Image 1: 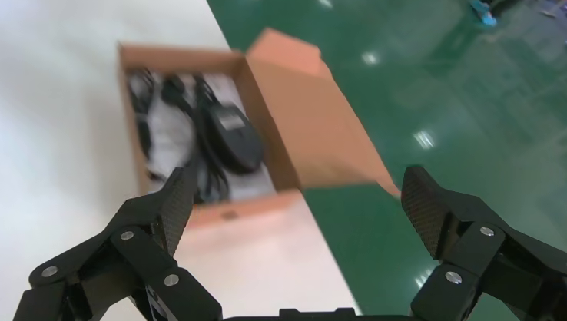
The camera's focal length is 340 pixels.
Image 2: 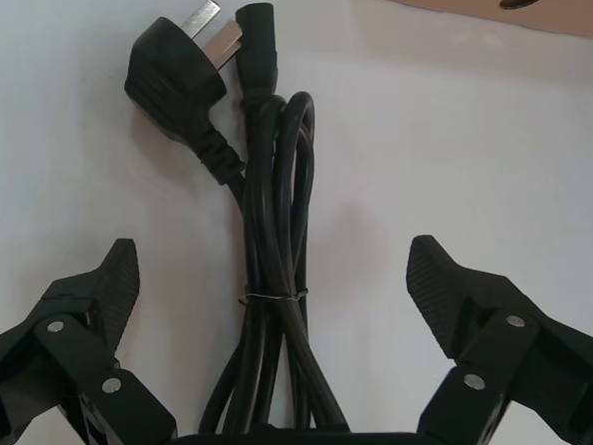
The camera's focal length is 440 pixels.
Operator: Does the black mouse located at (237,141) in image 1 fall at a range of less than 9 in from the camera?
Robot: no
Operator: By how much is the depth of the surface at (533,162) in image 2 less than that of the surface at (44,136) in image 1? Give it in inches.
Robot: 3 in
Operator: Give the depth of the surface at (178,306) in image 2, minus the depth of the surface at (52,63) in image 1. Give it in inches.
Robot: -10 in
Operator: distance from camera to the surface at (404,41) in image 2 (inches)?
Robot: around 9 in
